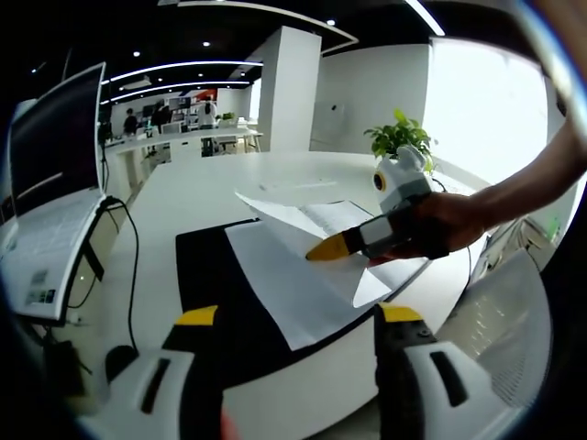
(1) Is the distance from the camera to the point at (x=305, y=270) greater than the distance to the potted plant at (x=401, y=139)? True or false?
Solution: False.
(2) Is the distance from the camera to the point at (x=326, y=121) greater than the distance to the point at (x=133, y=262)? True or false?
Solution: True.
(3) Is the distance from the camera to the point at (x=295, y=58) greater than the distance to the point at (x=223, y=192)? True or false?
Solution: True.
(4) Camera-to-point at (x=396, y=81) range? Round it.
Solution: 7 feet.
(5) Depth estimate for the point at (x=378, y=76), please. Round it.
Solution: Close to 7 feet.
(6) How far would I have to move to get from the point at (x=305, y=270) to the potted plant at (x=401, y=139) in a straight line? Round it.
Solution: Just about 3 feet.
